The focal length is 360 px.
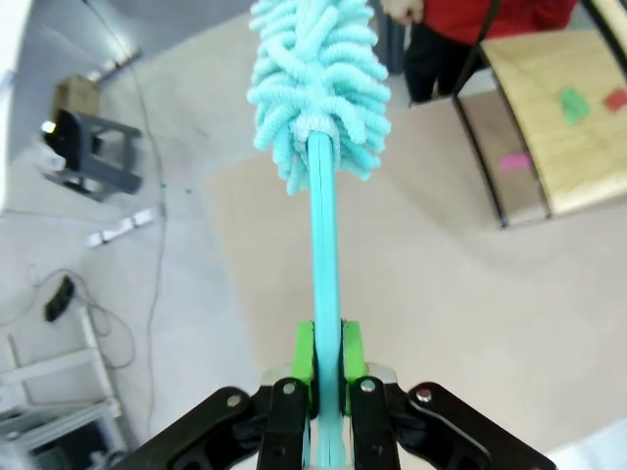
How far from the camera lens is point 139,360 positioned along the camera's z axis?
150.8cm

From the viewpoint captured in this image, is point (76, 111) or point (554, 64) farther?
point (76, 111)

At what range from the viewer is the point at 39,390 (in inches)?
63.67

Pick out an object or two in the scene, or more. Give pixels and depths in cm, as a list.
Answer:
- teal duster (320,93): 13.3 cm

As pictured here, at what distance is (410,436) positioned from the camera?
0.095 meters

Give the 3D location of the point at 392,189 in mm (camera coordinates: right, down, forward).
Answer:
(100, -71, 478)

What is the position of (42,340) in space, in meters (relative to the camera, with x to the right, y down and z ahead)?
(-1.701, 0.608, 1.650)

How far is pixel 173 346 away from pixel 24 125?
1.862 m

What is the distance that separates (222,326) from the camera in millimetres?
1439

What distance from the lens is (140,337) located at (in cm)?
151.3

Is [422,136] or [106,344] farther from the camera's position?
[106,344]

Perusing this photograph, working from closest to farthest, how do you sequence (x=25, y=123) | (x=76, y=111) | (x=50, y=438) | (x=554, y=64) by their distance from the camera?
(x=554, y=64), (x=50, y=438), (x=76, y=111), (x=25, y=123)

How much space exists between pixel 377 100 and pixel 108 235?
5.882 feet

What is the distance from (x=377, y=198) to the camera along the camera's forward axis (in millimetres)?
481

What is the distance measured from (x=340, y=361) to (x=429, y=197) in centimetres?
38.5

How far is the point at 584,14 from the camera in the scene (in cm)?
110.0

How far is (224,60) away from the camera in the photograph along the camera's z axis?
5.013 feet

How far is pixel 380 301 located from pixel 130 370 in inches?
61.51
